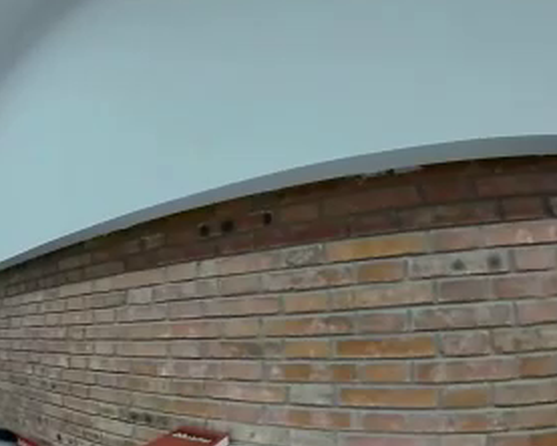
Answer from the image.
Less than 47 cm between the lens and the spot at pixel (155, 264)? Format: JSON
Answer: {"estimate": false}
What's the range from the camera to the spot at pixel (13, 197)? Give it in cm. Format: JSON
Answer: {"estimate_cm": 103.8}
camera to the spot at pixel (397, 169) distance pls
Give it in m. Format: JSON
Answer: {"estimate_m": 0.729}
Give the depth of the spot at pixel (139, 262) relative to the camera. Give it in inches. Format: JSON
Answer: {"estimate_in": 35.3}
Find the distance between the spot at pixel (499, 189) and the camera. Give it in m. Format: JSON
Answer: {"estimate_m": 0.647}
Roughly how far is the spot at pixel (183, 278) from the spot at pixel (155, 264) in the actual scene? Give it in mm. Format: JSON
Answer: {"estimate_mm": 117}
